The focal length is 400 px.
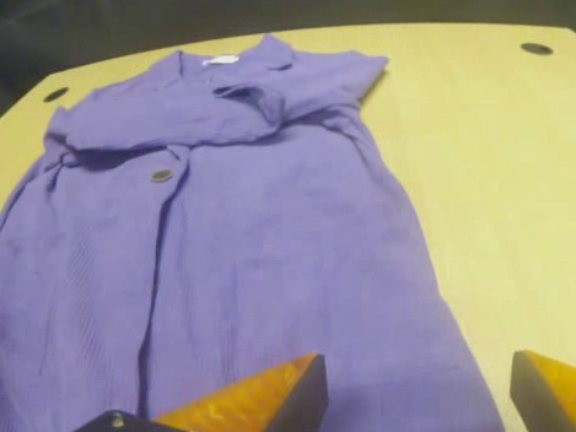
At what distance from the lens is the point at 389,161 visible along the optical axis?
334 mm

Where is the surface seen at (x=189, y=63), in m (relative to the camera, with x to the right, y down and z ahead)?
(-0.173, -0.262, 0.578)

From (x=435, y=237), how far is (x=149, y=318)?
20.6 centimetres

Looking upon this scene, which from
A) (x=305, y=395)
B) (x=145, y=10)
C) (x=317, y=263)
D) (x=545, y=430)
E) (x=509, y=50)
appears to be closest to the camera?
(x=545, y=430)

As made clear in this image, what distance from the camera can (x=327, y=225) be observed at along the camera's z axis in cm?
28.1

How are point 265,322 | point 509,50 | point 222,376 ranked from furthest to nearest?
point 509,50
point 265,322
point 222,376

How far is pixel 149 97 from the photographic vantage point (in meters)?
0.438

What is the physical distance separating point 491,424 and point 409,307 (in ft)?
0.302

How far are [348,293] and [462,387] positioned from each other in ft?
0.303

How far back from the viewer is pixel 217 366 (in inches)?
8.40

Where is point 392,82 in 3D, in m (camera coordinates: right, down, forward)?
(0.122, -0.187, 0.448)

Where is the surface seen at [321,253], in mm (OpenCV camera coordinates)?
(21, 28, 262)

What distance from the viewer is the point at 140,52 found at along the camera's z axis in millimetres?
744

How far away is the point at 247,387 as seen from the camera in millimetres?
128

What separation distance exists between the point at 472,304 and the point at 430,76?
358 mm

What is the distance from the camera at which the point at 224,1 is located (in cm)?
63.6

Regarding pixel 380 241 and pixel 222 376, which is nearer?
pixel 222 376

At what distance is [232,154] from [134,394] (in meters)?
0.245

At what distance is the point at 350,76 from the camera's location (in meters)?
0.405

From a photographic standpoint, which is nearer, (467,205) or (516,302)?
(516,302)

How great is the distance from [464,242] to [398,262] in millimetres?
54

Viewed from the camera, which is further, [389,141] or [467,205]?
[389,141]

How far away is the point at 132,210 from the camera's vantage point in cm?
31.6
